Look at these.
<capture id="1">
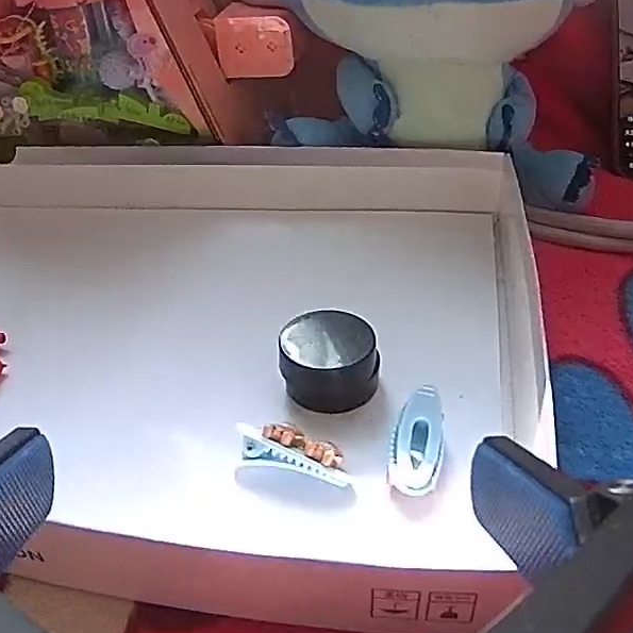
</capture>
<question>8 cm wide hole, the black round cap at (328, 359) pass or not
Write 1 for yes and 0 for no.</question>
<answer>1</answer>
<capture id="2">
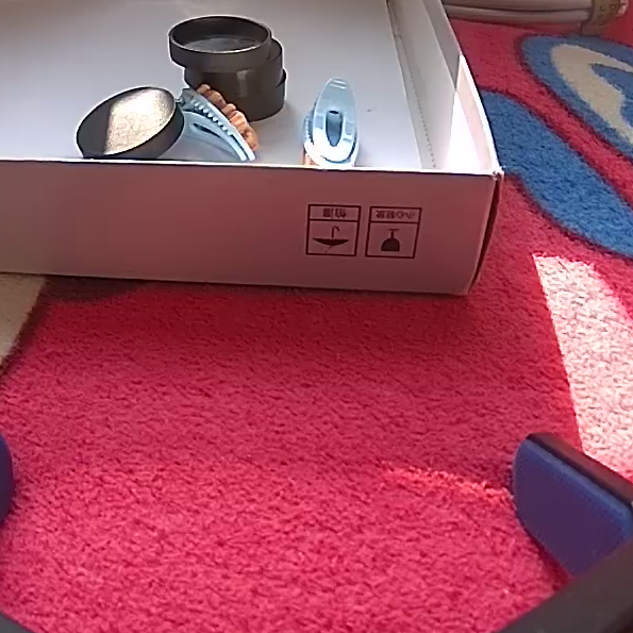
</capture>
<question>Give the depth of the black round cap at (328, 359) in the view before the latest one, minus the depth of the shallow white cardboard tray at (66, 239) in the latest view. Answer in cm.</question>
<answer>7.0 cm</answer>
